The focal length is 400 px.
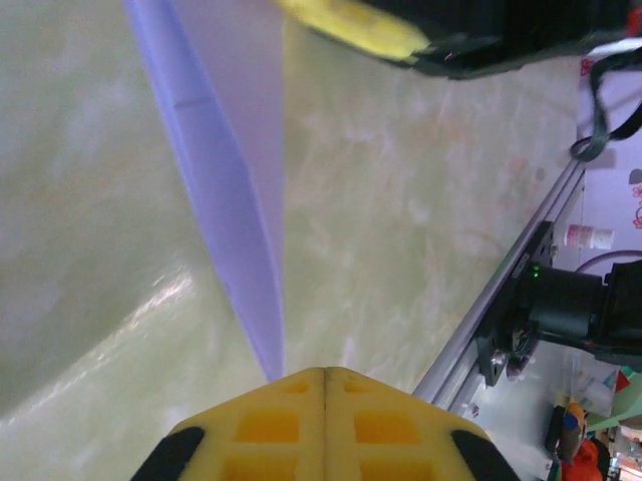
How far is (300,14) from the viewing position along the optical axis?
0.13 meters

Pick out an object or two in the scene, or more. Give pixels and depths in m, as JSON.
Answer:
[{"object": "metal rail", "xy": [463, 335], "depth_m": 0.304}, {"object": "paper", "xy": [216, 170], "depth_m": 0.122}]

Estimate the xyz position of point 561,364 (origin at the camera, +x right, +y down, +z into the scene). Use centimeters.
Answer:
(40.2, 20.8, 65.3)

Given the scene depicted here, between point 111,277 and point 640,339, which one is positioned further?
point 640,339

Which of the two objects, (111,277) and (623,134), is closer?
(111,277)

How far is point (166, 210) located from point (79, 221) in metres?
0.02

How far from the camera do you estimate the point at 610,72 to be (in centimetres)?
51.5

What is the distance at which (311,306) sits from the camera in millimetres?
165

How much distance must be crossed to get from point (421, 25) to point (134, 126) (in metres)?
0.08

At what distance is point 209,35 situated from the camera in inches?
4.48

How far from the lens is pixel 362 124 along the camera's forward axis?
173 mm

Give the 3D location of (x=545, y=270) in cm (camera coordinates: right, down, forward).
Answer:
(21.6, 2.9, 37.7)

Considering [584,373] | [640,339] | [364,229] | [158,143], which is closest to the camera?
[158,143]

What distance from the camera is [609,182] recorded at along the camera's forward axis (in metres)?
0.59

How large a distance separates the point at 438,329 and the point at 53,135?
243 millimetres

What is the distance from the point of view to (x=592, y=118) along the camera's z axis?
547 millimetres

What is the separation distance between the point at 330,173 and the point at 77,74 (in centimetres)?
9.4

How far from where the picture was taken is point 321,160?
15.7cm
